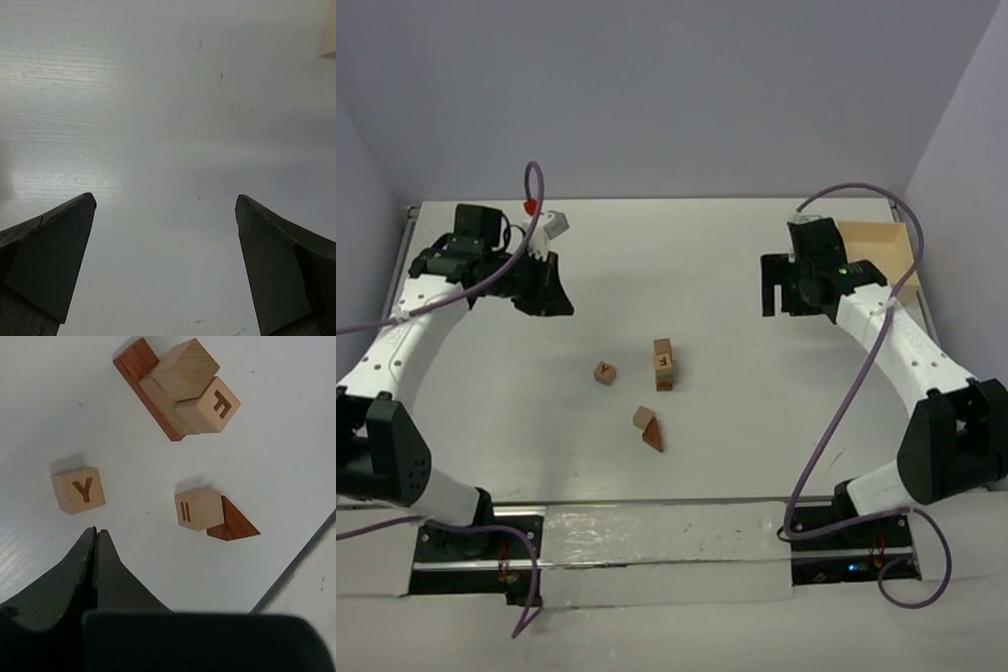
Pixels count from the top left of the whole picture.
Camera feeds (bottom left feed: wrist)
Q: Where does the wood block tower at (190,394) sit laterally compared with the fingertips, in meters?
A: 0.061m to the right
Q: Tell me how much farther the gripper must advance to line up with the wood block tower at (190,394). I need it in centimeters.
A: 15.6cm
